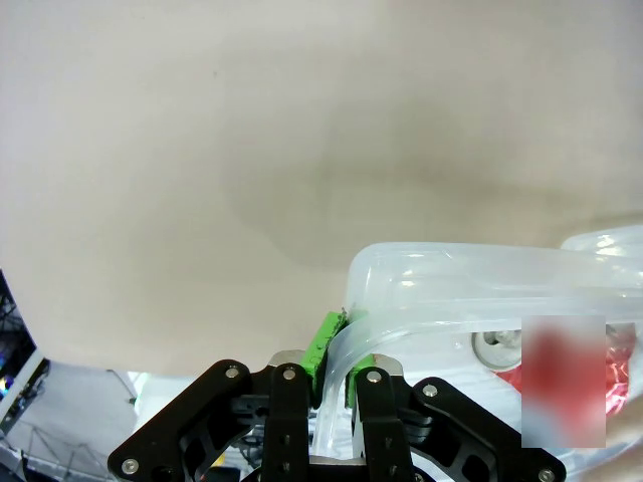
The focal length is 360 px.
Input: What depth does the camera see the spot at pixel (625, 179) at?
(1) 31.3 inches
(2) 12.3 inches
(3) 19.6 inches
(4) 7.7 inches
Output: 2
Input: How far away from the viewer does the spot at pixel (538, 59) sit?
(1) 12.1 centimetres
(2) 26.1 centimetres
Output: 2
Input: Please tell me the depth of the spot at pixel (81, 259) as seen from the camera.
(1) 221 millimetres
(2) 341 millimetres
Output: 2
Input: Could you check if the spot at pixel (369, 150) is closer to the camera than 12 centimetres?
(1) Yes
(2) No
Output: 2
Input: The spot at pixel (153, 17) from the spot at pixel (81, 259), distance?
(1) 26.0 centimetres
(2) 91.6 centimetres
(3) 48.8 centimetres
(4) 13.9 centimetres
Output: 1
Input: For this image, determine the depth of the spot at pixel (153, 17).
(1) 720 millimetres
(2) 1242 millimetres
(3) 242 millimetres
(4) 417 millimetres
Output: 3
